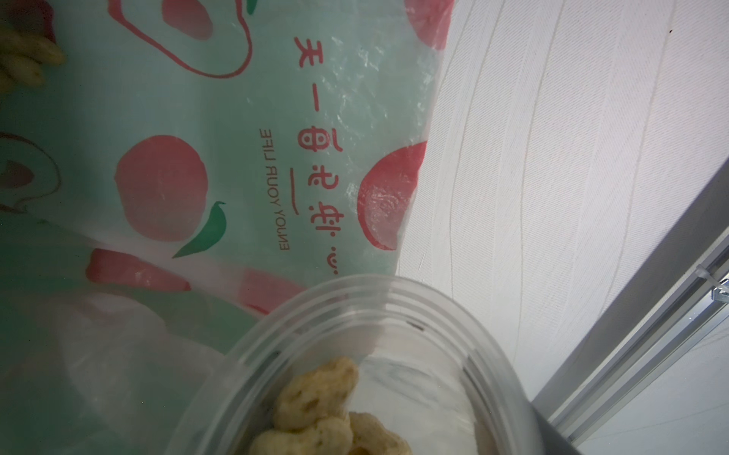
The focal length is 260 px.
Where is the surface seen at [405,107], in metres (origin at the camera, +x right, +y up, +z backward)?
(0.015, 0.049, -0.118)

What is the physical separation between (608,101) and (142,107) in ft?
1.36

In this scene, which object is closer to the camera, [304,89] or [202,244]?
[304,89]

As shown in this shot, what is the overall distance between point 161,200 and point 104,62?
0.06 metres

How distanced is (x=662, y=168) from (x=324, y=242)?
383 mm

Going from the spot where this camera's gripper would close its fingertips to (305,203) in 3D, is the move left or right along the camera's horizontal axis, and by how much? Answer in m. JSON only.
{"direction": "left", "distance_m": 0.038}

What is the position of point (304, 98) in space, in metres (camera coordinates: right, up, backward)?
(-0.033, 0.055, -0.122)

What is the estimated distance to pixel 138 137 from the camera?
13.2 cm

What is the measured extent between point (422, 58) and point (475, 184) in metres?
0.30

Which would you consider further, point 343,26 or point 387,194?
point 387,194

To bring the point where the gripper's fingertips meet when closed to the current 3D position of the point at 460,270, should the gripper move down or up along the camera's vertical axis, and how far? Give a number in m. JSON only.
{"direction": "down", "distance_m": 0.029}

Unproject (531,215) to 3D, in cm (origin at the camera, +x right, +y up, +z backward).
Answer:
(22.2, 0.8, -36.1)

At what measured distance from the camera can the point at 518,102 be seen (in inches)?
12.62

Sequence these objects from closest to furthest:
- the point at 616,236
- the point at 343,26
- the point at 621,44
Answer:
the point at 343,26
the point at 621,44
the point at 616,236

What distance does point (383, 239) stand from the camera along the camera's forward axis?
0.478 feet

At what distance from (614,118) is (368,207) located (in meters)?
0.33

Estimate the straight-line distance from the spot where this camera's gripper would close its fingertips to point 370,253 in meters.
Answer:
0.06

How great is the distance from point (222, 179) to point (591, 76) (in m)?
0.38

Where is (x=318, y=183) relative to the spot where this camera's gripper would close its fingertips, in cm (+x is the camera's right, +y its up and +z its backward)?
(-3.0, 7.0, -4.2)

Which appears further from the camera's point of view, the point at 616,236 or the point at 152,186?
the point at 616,236

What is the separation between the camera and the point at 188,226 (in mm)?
143

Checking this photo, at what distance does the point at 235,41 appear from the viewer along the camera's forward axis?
0.373ft

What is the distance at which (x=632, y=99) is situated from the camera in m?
0.28

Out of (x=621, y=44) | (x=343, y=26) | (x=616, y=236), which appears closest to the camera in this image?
(x=343, y=26)

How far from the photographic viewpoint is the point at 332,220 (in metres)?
0.14

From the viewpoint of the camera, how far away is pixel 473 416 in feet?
0.29

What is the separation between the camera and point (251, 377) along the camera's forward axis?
0.269ft
